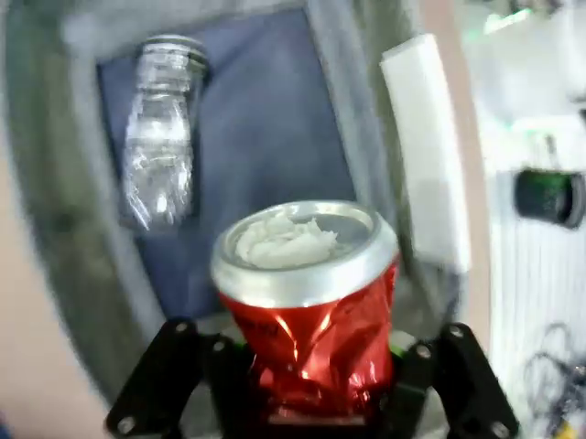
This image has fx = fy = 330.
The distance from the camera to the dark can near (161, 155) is 18.2cm.
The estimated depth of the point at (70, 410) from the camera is 25.2cm.
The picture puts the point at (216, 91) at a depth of 21.7cm.
